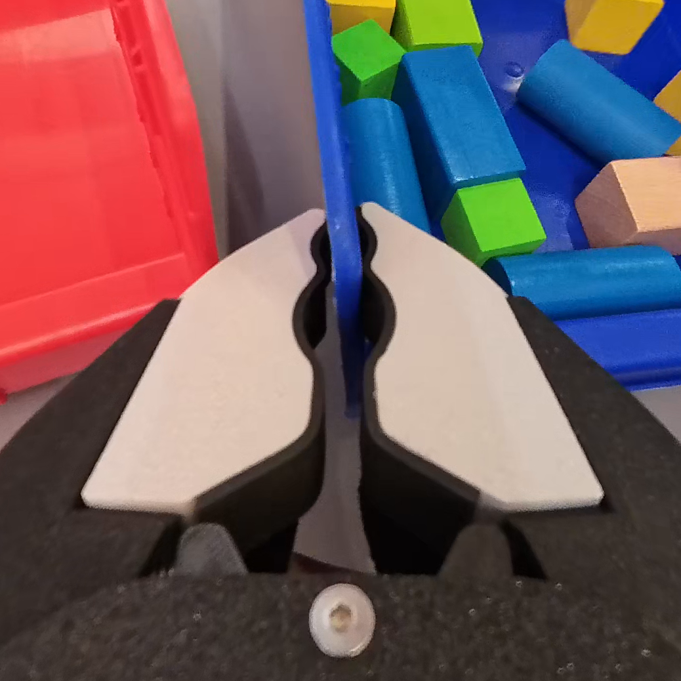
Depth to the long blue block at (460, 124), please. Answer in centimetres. From where the picture was taken, the long blue block at (460, 124) is about 18.0 cm away.
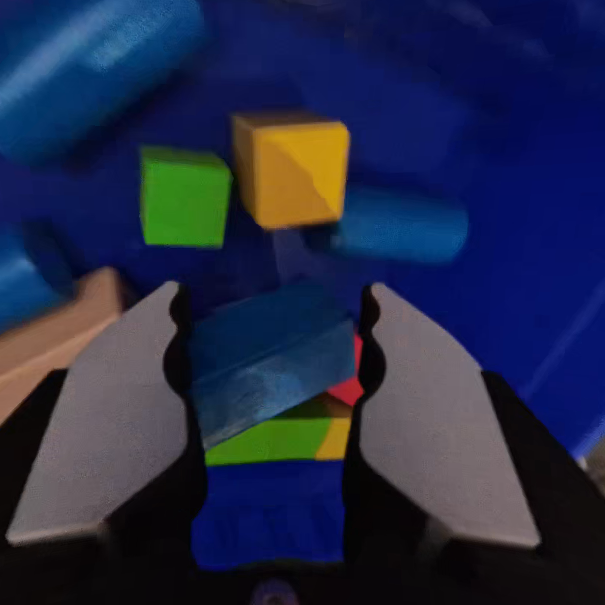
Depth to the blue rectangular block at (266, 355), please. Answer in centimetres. From where the picture was taken, the blue rectangular block at (266, 355) is about 12.9 cm away.
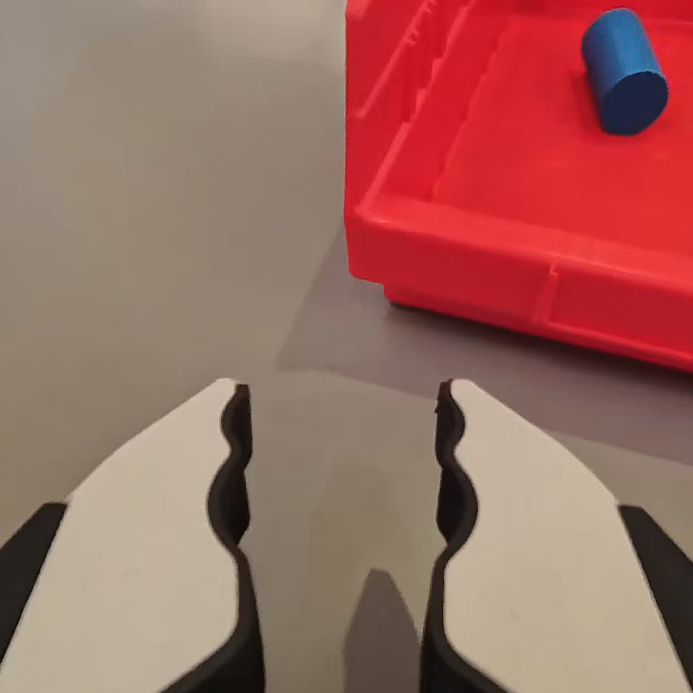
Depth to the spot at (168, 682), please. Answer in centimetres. From where the picture was taken, the spot at (168, 682) is about 6.2 cm away.
